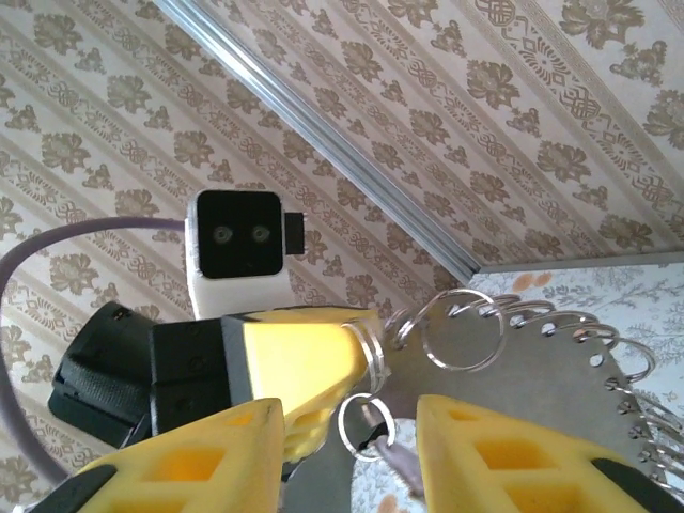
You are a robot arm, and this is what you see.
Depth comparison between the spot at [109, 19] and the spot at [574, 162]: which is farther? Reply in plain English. It would be the spot at [109, 19].
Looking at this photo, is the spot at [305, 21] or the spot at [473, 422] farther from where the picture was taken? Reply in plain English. The spot at [305, 21], it's more distant.
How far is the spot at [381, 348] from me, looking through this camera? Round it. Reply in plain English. 0.12 m.
